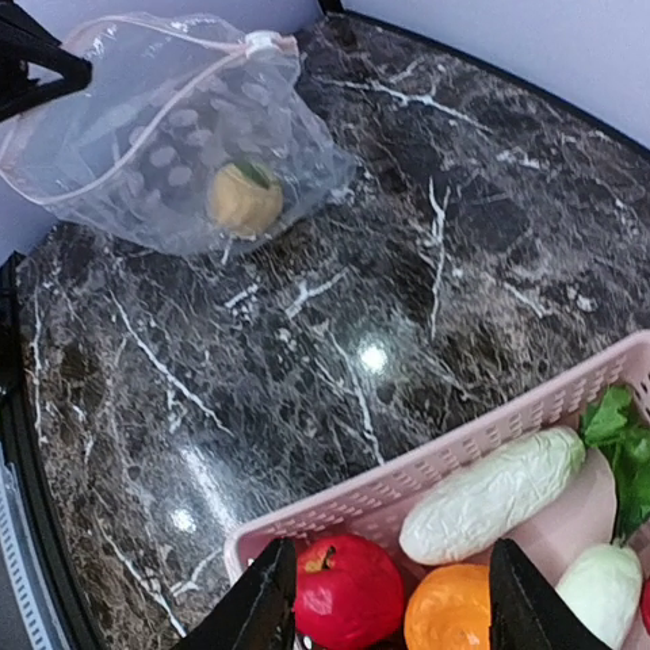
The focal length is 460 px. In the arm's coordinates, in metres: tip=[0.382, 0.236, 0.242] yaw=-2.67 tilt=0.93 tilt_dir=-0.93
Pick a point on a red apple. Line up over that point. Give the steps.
Red apple: pixel (351, 599)
Where the gripper would land: (463, 549)
Offset right in the image: about -0.061 m
Offset up in the image: about -0.029 m
Image right, in the arm's axes = (cos(yaw), sin(yaw)) = (cos(-2.67), sin(-2.67)) = (-0.891, -0.454)
Image up, in the arm's axes = (-sin(yaw), cos(yaw)) = (0.454, -0.891)
Move = offset right * image right + offset up * image up = -0.061 * (-0.891, -0.454) + (-0.029) * (0.454, -0.891) = (0.041, 0.054) m
Goal = tip + move = (0.382, 0.236) + (0.041, 0.054) = (0.423, 0.290) m
Length of the move = sqrt(0.041^2 + 0.054^2) = 0.068 m
Lined up already (within 0.02 m)? 0.068 >= 0.02, so no
